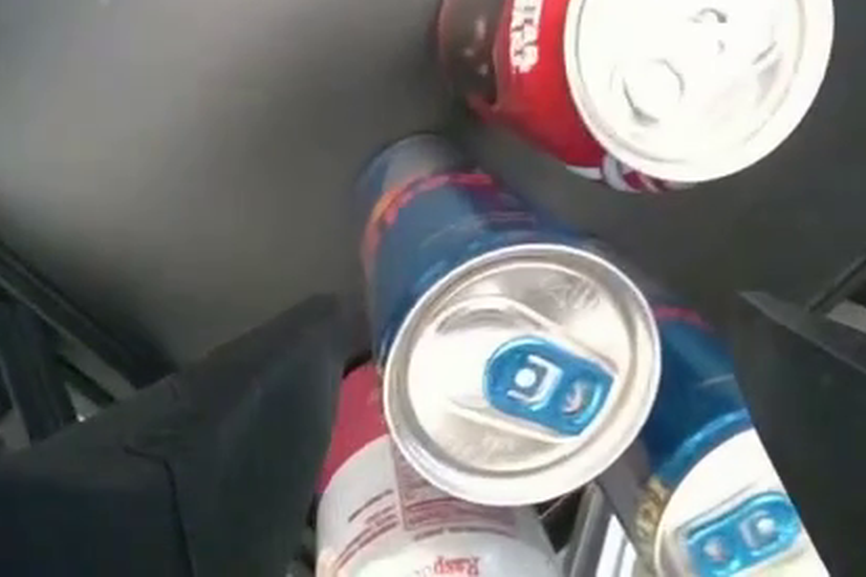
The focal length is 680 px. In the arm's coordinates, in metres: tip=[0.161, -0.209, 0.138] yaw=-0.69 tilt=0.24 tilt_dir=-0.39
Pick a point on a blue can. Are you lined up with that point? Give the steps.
Blue can: at (516, 378)
Where the gripper would land: (508, 290)
Gap right in the picture ≈ 0.001 m
Gap up in the picture ≈ -0.016 m
Picture right, in the arm's axes = (cos(yaw), sin(yaw)) = (cos(-0.69), sin(-0.69)) = (0.771, -0.637)
Picture up, in the arm's axes = (-sin(yaw), cos(yaw)) = (0.637, 0.771)
Move = gap right × picture right + gap up × picture up = 0.001 × (0.771, -0.637) + (-0.016) × (0.637, 0.771) = (-0.009, -0.013) m
Target = tip + move = (0.161, -0.209) + (-0.009, -0.013) = (0.152, -0.222) m
Length of the move = √((-0.009)² + (-0.013)²) = 0.016 m
Lined up (within 0.02 m)? 0.016 < 0.02, so yes
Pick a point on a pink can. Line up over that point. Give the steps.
Pink can: at (403, 515)
Where the gripper would land: (508, 290)
Gap right in the picture ≈ -0.018 m
Gap up in the picture ≈ -0.068 m
Picture right, in the arm's axes = (cos(yaw), sin(yaw)) = (cos(-0.69), sin(-0.69)) = (0.771, -0.637)
Picture up, in the arm's axes = (-sin(yaw), cos(yaw)) = (0.637, 0.771)
Move = gap right × picture right + gap up × picture up = -0.018 × (0.771, -0.637) + (-0.068) × (0.637, 0.771) = (-0.057, -0.041) m
Target = tip + move = (0.161, -0.209) + (-0.057, -0.041) = (0.104, -0.250) m
Length of the move = √((-0.057)² + (-0.041)²) = 0.070 m
Lined up to begin with (within 0.02 m)? 0.070 ≥ 0.02, so no
